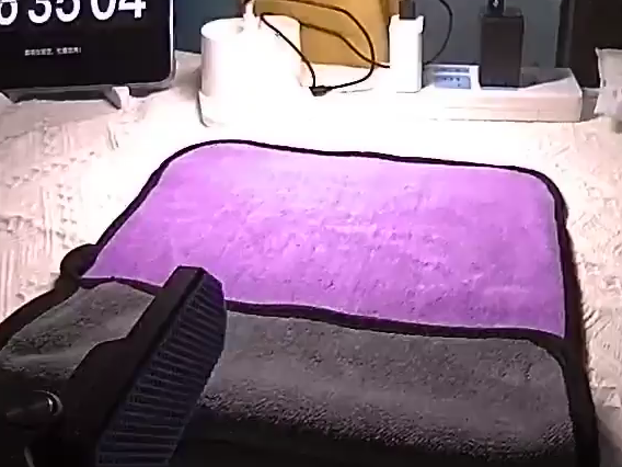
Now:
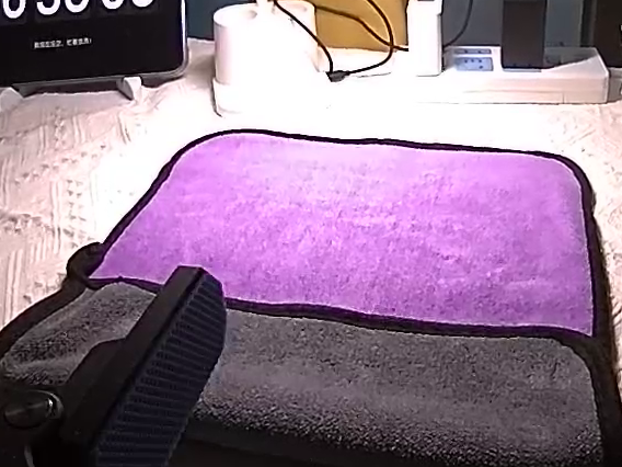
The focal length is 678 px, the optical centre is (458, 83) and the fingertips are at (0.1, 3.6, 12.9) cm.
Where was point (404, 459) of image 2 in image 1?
[388, 449]
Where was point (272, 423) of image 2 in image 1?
[262, 414]
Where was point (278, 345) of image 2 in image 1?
[266, 343]
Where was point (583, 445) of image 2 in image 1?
[555, 437]
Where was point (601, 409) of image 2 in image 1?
[573, 405]
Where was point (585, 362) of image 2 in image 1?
[558, 362]
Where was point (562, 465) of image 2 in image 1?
[536, 455]
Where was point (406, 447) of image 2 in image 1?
[390, 437]
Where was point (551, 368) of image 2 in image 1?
[526, 367]
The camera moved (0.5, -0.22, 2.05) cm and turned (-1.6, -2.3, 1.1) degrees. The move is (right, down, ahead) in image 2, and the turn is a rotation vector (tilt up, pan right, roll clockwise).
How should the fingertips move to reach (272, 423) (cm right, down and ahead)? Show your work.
Same point in image 1: (262, 414)
Lens distortion: noticeable, but triangulation still works here
Without the rotation = (262, 414) rotated by (1.6, 2.3, -1.1) degrees = (300, 391)
Parallax in y = 391 - 423 = -32 px
Pixels from centre = 391 - 83 = 308 px
Depth = (focal length * move down - pixels from centre * move ahead) / parallax = (678 * (-0.22) - 308 * 2.05) / (-32) = (-149.16 - 631.4) / (-32) = -780.56 / (-32) = 24.4 cm
Right of the camera: about -7.6 cm
Down from the camera: about 13.9 cm
Offset = (right, down, depth) - fingertips = (-7.6, 13.9, 24.4) - (0.1, 3.6, 12.9) = (-7.7, 10.3, 11.5) cm
Between the fingers? no
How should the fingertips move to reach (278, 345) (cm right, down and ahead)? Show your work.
Same point in image 1: (266, 343)
Lens distortion: too large to triangulate
Depth: about 30.5 cm
Right of the camera: about -8.8 cm
Down from the camera: about 12.8 cm
Offset = (right, down, depth) - fingertips = (-8.8, 12.8, 30.5) - (0.1, 3.6, 12.9) = (-8.9, 9.2, 17.6) cm
Between the fingers? no
